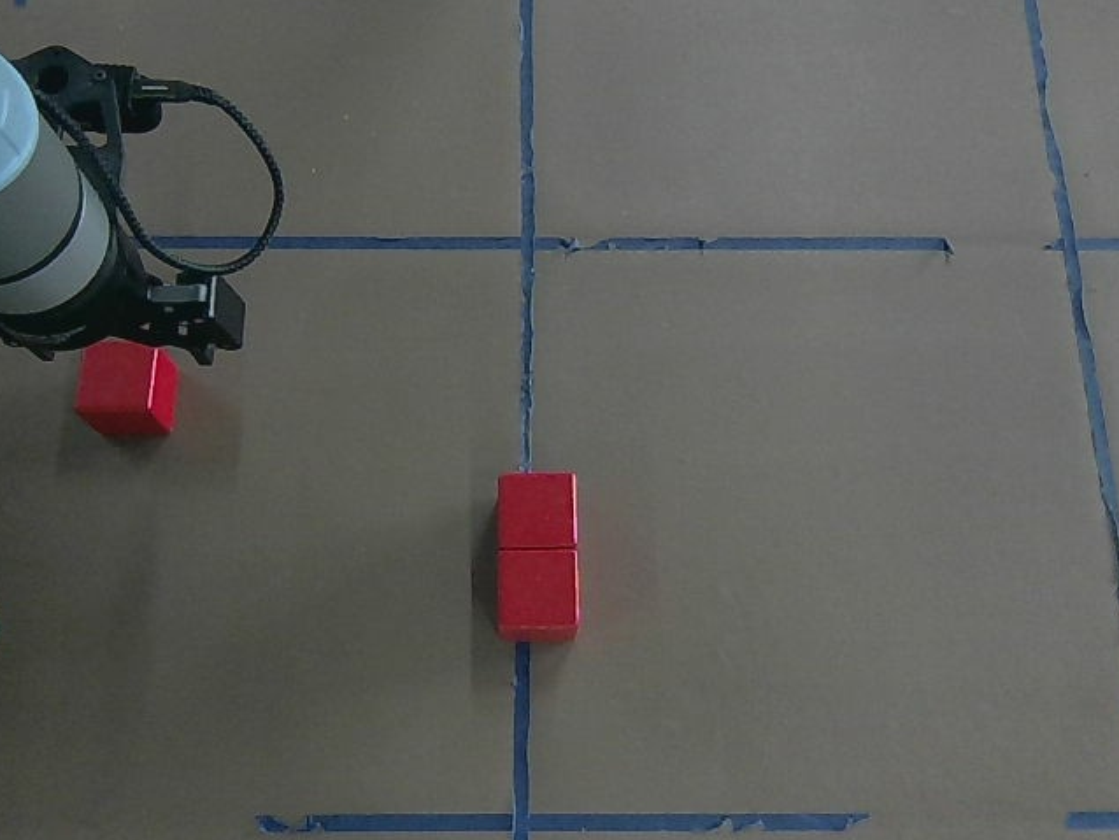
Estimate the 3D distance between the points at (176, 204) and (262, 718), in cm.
37.9
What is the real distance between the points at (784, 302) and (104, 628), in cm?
51.6
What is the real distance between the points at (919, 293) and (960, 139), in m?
0.136
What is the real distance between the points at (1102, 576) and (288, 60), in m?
0.698
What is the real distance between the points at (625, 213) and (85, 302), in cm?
43.9
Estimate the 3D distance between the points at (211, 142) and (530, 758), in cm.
50.9
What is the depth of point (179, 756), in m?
0.768
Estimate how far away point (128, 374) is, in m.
0.800
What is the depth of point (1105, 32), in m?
0.973
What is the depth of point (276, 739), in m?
0.772
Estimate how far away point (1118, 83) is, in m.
0.950
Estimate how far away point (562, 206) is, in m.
0.909
